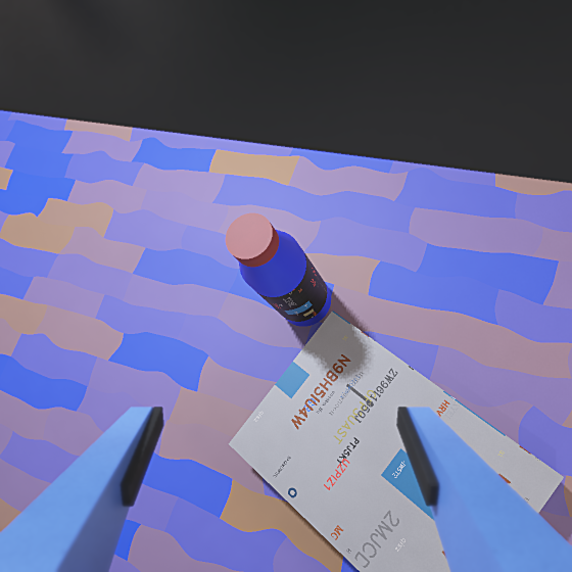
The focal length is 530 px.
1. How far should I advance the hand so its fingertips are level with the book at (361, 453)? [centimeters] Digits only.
17.8
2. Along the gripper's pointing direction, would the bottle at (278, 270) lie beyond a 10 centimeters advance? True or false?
true
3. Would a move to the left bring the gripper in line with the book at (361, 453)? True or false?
false
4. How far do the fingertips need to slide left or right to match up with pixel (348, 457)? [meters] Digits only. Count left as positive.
-0.045
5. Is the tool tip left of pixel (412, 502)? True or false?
true
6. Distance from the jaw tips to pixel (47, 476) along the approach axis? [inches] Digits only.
10.1
